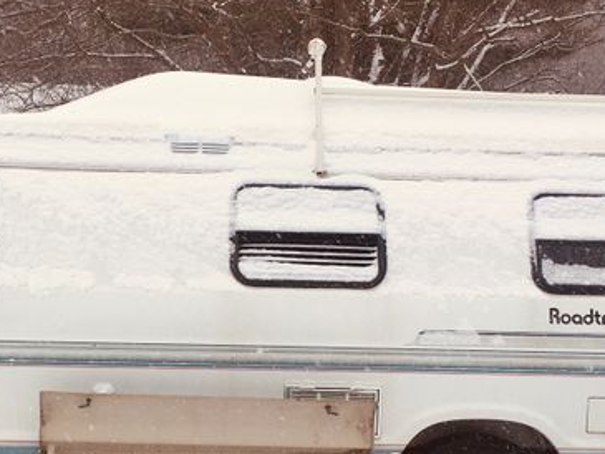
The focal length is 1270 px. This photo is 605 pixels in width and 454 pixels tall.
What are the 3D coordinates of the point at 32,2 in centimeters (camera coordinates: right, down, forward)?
(-374, -311, 1760)

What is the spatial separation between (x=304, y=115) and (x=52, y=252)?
1.48 m

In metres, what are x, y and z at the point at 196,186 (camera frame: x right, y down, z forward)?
(-0.53, -0.20, 6.36)

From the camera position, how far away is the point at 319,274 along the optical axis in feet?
20.7

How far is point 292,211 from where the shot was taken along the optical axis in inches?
250

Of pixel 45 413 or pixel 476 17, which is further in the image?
pixel 476 17

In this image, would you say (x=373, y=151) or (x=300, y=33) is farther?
(x=300, y=33)

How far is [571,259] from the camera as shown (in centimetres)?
651

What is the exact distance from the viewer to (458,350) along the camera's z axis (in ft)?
20.7

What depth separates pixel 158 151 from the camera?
638 centimetres

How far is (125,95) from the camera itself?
661cm

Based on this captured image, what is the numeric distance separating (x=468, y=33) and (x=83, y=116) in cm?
823

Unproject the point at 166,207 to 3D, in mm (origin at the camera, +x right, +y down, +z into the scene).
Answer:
(-677, -95, 6303)

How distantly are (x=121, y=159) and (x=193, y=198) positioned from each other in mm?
409

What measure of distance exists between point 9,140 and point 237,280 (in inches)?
53.1

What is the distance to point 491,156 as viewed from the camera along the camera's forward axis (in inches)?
260

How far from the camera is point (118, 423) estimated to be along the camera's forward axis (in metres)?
5.96

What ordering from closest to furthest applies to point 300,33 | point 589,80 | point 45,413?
point 45,413
point 300,33
point 589,80

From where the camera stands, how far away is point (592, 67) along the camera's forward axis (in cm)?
4839

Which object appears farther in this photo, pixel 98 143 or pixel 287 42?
pixel 287 42

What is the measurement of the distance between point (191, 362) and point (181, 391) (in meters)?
0.16

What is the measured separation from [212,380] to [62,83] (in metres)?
10.3

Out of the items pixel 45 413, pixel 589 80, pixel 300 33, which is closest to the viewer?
pixel 45 413
